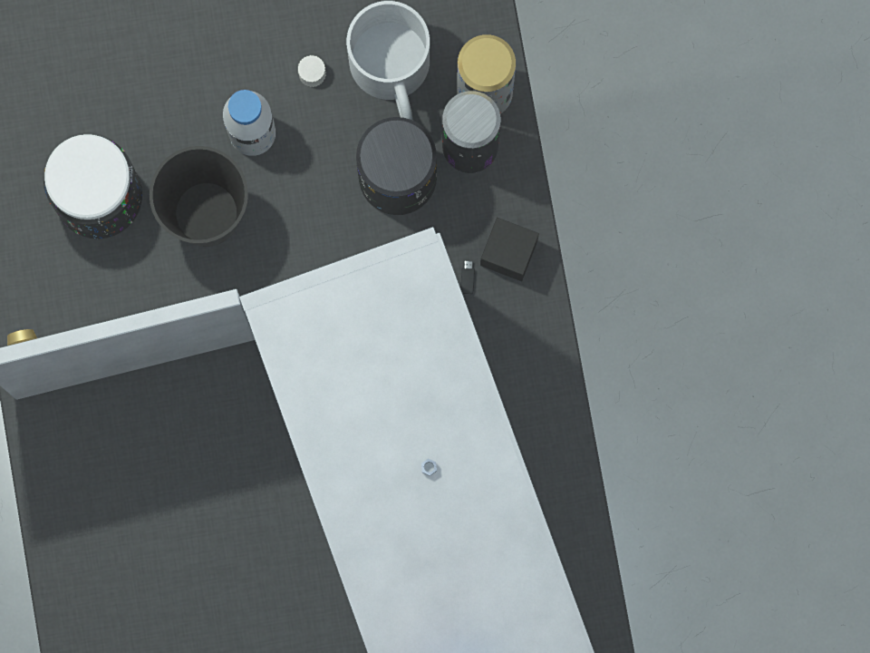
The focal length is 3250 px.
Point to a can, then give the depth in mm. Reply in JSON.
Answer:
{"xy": [397, 165], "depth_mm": 2979}

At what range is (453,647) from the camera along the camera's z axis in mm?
2792

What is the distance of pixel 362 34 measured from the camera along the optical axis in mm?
3104

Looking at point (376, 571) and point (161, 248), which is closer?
point (376, 571)

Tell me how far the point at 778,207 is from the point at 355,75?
1.064m

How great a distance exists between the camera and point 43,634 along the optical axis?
3032 millimetres

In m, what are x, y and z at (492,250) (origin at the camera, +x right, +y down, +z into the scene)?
(0.054, -0.071, 3.037)

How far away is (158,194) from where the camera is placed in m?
3.004

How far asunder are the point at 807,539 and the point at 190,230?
3.804 ft

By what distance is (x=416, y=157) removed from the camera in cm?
298.0

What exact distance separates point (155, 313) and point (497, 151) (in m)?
0.415

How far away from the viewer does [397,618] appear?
2795mm

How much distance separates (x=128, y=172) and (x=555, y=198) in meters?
1.111

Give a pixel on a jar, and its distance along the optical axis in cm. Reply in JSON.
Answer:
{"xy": [92, 186], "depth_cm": 297.8}

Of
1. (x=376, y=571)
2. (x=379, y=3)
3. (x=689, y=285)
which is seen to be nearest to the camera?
(x=376, y=571)

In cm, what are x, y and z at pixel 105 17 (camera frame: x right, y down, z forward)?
(-31.5, -29.5, 311.1)

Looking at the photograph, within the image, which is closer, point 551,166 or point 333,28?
point 333,28

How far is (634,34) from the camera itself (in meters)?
4.033

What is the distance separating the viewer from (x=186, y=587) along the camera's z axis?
303.8 cm
